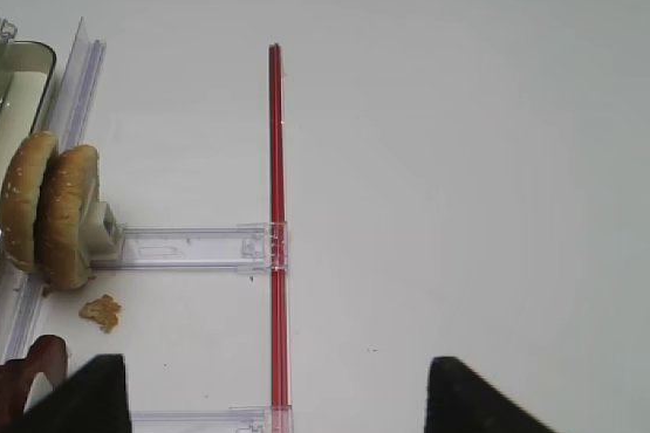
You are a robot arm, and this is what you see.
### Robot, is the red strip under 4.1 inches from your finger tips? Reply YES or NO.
NO

